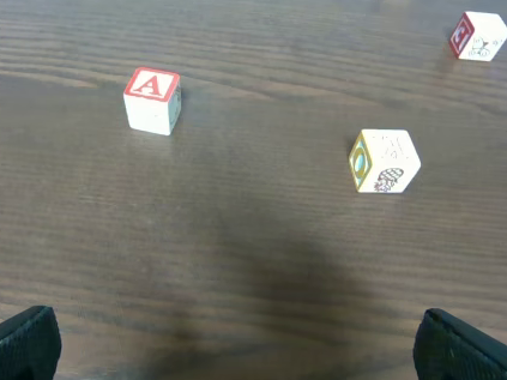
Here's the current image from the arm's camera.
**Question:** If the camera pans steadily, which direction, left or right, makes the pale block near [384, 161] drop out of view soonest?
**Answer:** left

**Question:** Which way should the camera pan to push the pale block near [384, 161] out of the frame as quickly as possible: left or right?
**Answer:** left

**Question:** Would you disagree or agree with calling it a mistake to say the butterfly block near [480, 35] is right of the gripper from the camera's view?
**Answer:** disagree

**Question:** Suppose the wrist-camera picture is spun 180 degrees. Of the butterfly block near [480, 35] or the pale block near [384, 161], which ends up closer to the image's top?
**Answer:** the pale block

